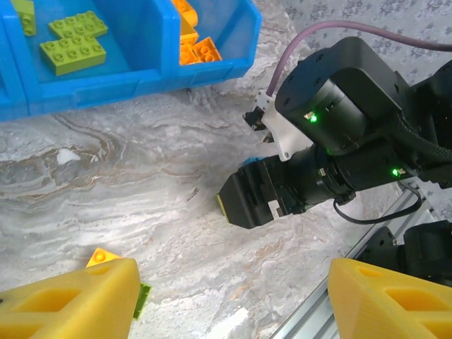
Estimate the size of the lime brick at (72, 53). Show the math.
Physical size ≈ 6.5 cm
Endpoints: (45, 60), (101, 46)
Apparent size = √((101 − 45)² + (60 − 46)²) = 58 px
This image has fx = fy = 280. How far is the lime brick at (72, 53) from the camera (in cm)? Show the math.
Depth = focal length × physical size ÷ apparent size = 280 × 6.5 ÷ 58 = 31.4 cm
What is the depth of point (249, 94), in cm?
48.4
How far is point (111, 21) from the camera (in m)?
0.368
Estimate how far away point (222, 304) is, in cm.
31.6
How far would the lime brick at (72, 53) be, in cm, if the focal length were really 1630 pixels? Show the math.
Depth = focal length × physical size ÷ apparent size = 1630 × 6.5 ÷ 58 = 182.7 cm
